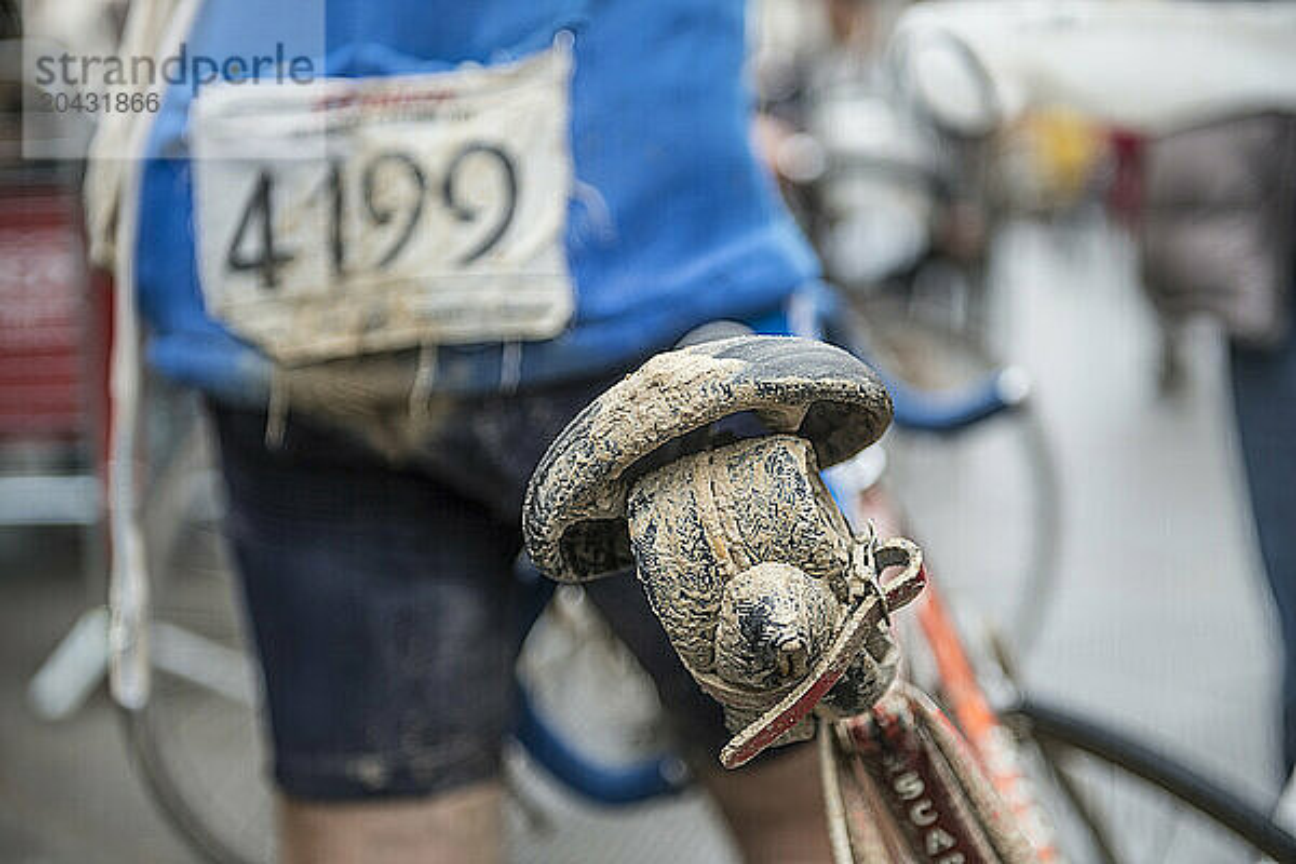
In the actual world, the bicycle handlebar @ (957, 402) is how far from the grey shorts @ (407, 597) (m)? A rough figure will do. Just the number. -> 0.9
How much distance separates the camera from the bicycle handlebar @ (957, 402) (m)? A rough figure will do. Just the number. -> 2.4
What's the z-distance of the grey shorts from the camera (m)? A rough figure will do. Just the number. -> 1.6
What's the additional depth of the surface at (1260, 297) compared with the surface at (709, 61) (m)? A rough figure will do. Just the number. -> 0.6
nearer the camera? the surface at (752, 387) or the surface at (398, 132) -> surface at (752, 387)
